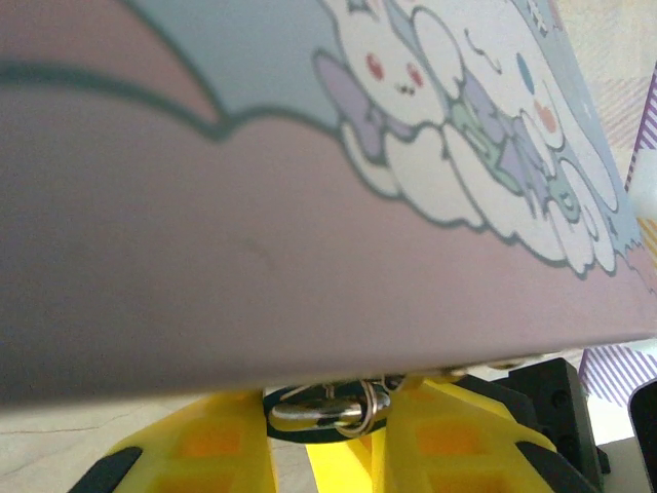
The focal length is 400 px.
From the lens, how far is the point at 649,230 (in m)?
0.514

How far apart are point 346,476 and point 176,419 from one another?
0.058 metres

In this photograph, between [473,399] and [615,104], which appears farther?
[615,104]

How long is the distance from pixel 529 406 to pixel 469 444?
8.6 cm

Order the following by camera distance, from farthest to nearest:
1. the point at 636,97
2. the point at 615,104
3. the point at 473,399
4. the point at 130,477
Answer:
1. the point at 636,97
2. the point at 615,104
3. the point at 473,399
4. the point at 130,477

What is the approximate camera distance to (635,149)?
1.700 feet

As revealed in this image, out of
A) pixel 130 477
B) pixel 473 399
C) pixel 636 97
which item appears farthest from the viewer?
pixel 636 97

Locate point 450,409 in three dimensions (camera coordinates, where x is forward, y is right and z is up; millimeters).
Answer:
(73, 23, -30)

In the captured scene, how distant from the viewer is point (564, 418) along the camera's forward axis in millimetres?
143

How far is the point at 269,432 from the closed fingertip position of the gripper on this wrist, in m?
0.029

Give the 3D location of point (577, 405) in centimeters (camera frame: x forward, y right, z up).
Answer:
(14.6, 9.4, -5.8)

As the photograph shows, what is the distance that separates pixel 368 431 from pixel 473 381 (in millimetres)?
69

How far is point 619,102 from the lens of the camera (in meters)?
0.394

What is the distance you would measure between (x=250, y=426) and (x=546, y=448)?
4.7 cm

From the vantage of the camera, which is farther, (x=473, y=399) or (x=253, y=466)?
(x=473, y=399)

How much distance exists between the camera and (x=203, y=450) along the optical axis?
2.55 inches

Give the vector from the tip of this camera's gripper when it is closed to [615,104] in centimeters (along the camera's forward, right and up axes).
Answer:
(29.7, 28.5, 17.5)

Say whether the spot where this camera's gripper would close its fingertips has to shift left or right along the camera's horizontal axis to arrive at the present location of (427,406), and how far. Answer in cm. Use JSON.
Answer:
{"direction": "right", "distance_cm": 1.9}

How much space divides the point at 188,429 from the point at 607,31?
0.435 meters

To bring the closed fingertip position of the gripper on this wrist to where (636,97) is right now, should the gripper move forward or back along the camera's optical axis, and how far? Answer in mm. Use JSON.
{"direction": "forward", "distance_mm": 331}

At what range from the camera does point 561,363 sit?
0.504ft

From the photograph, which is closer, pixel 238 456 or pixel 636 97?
pixel 238 456

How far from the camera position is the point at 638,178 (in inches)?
20.42

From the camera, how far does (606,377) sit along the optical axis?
0.566 metres

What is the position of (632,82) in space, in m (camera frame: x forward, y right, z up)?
(0.405, 0.315, 0.168)

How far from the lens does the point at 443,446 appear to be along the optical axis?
2.75 inches
